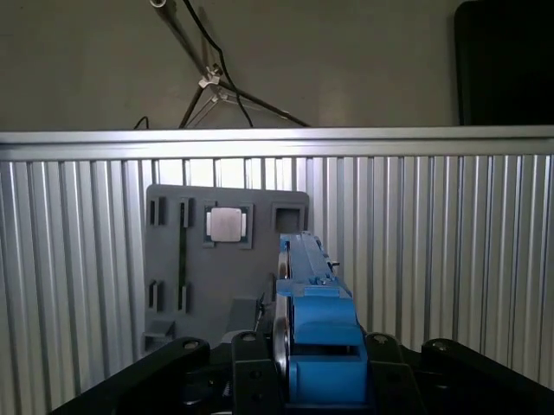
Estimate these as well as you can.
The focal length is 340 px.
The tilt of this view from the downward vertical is 3°.
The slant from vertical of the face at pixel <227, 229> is 87°.
